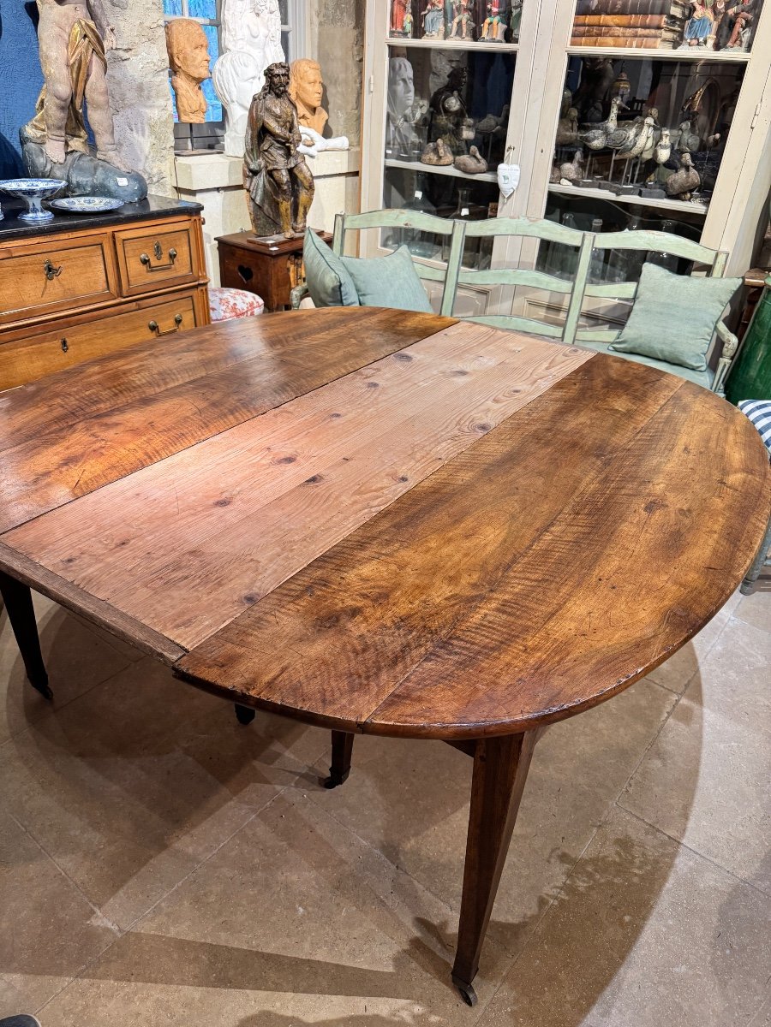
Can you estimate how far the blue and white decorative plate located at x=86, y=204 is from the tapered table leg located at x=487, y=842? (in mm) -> 2503 millimeters
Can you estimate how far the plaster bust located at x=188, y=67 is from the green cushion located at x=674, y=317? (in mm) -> 2266 millimeters
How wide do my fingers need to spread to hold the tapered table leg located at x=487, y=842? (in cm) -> 7.7 centimeters
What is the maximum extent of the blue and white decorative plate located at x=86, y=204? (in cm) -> 25.1 centimeters
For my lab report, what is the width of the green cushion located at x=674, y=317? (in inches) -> 16.4 inches
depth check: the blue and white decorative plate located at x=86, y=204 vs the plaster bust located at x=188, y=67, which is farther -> the plaster bust
